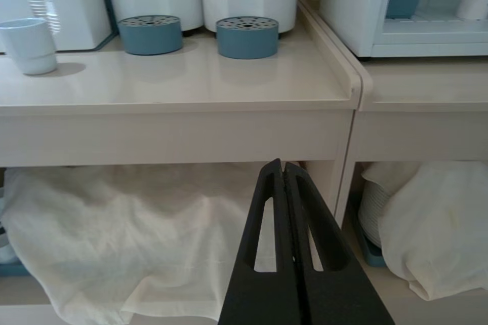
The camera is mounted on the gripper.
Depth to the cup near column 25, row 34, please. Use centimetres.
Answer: About 51.4 centimetres.
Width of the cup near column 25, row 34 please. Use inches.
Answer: About 2.9 inches.
